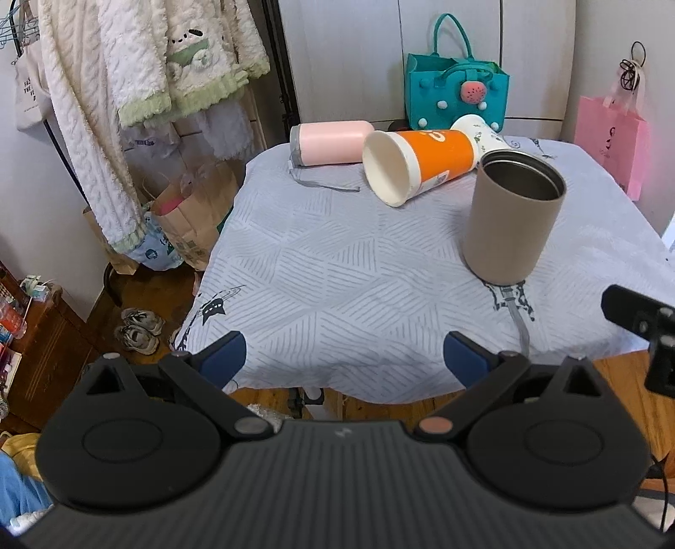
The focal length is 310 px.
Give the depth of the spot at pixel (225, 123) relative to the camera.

93.1 centimetres

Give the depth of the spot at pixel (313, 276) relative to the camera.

30.2 centimetres

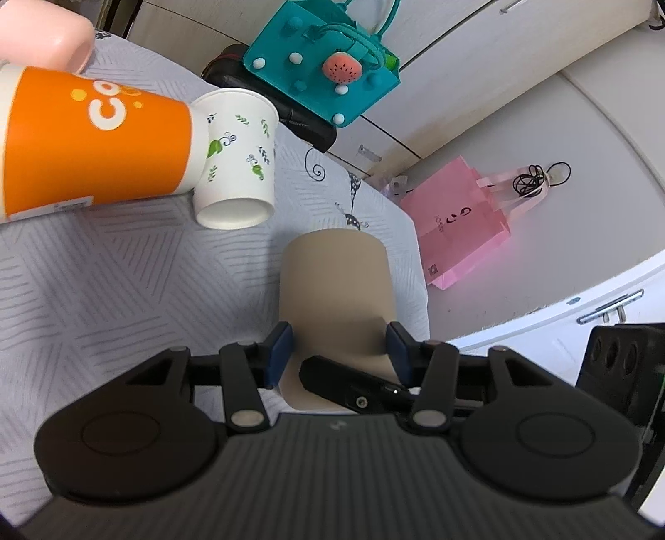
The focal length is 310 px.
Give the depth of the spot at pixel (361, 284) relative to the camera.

17.0 centimetres

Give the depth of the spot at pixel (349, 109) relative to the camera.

66.4 centimetres

